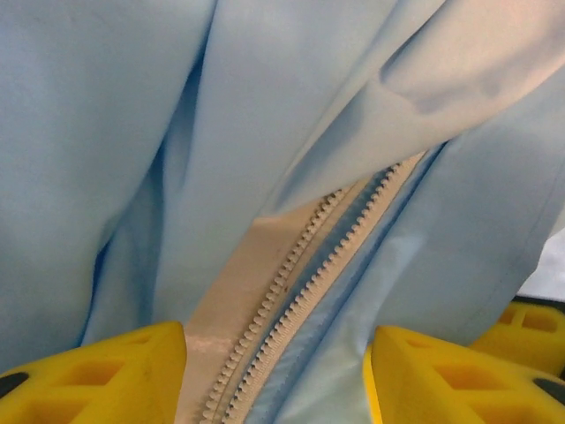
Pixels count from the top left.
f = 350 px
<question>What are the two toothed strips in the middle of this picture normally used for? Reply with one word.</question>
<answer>Fastening</answer>
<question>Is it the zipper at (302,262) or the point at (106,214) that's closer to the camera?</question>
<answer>the point at (106,214)</answer>
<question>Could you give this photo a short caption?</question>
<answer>Open zipper on light blue fabric</answer>
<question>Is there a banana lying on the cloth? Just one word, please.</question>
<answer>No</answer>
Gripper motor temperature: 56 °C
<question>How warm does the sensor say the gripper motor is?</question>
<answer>The gripper motor is at 56 °C.</answer>
